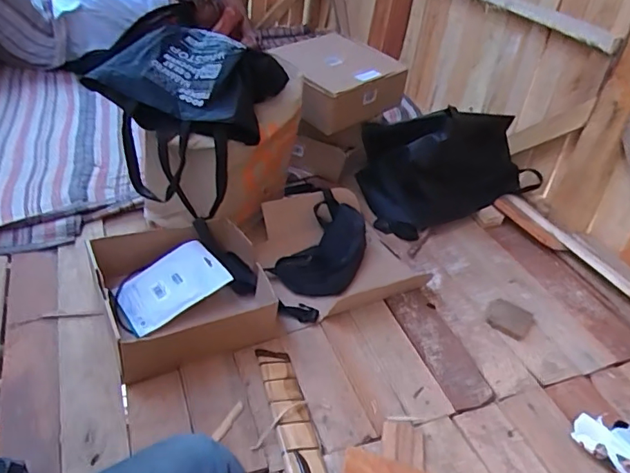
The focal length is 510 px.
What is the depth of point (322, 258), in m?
1.028
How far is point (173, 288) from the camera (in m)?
0.933
